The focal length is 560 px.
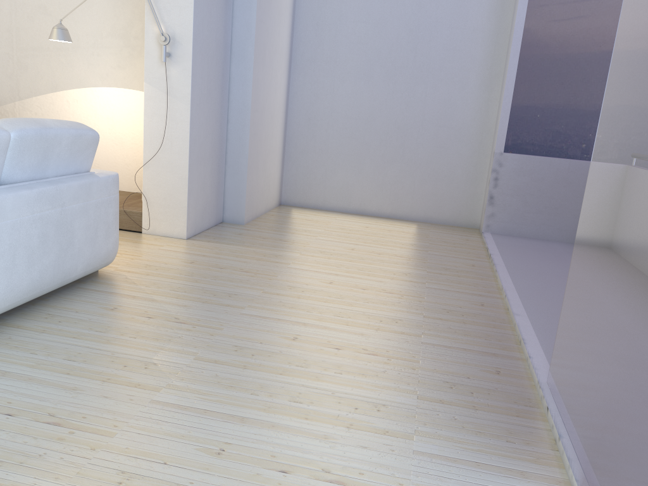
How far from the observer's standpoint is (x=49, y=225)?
8.44 ft

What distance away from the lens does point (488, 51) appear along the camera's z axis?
5.18m

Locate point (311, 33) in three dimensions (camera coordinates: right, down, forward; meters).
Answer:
(-0.12, -2.03, 5.46)

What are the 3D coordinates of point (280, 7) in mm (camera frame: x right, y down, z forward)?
(-384, -2080, 4966)

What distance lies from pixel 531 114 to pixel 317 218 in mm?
5139

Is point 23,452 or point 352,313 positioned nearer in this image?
point 23,452

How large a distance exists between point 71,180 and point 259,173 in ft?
7.71

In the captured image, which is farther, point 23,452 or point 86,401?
point 86,401

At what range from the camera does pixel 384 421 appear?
1.93 m

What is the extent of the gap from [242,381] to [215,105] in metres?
2.76

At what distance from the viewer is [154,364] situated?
218 cm

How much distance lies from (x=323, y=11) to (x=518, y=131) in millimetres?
4864

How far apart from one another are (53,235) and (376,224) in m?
3.22

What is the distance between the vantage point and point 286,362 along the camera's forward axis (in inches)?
90.8

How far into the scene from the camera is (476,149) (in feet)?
17.7

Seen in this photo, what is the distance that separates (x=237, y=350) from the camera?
237cm

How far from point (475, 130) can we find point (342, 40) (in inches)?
60.6

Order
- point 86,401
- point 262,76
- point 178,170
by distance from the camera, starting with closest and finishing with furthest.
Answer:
1. point 86,401
2. point 178,170
3. point 262,76

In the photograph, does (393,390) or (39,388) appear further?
(393,390)

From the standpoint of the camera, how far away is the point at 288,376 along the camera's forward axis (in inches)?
86.3

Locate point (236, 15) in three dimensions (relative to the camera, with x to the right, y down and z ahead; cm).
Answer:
(-68, -179, 440)

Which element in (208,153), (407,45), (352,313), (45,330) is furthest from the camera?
(407,45)

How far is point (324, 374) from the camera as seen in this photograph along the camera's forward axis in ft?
7.31
